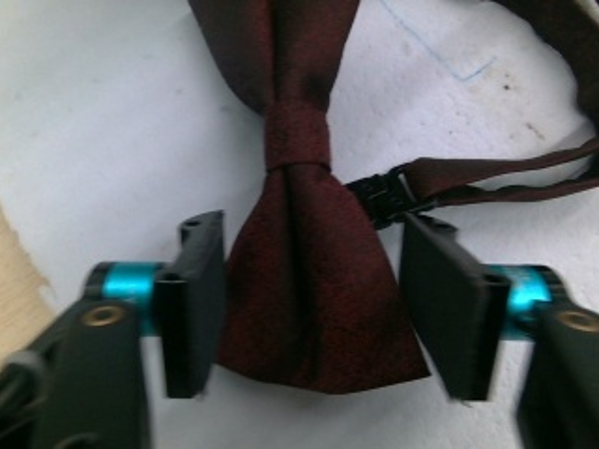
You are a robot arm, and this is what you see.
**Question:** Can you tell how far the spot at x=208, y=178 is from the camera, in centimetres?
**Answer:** roughly 12.2 centimetres

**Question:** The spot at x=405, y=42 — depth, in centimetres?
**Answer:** roughly 12.8 centimetres

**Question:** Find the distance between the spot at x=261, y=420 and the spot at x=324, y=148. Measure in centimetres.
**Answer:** roughly 7.6 centimetres

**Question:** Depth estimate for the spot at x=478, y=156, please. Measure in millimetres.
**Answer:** roughly 122 millimetres

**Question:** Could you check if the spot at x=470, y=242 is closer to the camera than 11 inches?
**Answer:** yes

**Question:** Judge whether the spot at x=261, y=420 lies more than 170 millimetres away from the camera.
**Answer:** no

